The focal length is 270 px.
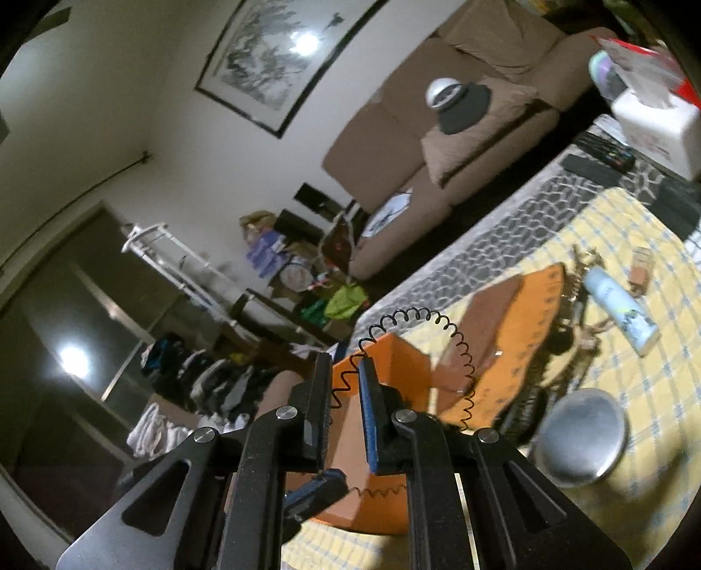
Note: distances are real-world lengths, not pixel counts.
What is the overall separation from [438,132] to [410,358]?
0.927 meters

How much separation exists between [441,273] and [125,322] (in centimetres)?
196.2

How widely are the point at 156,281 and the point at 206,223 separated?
708mm

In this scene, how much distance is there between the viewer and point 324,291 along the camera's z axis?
163.5 cm

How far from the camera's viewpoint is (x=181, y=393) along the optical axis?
1.145m

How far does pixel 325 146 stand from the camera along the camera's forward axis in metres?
1.702

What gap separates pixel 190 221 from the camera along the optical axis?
2.084 metres

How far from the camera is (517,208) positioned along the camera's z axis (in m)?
0.455

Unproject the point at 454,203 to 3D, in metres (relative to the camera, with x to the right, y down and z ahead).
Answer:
(0.433, -0.342, 0.956)

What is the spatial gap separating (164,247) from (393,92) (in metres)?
1.865

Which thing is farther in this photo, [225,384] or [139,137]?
[139,137]

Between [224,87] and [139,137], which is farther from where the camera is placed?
[139,137]

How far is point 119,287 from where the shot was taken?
149.7 centimetres

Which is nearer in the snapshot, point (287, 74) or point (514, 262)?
point (514, 262)

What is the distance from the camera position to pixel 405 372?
14.85 inches

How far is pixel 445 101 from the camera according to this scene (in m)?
0.764

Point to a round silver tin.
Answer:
(581, 441)

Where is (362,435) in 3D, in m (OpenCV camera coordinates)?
(0.034, 0.272, 0.456)

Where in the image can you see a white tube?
(622, 311)
